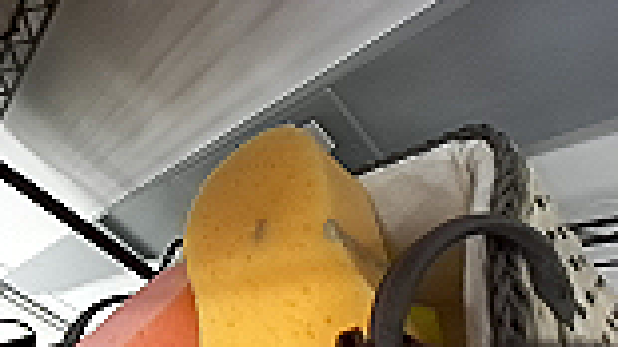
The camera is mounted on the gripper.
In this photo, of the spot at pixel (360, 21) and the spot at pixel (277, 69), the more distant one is the spot at pixel (277, 69).
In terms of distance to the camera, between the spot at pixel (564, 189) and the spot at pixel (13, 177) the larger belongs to the spot at pixel (13, 177).
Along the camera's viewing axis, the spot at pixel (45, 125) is 0.537m out.
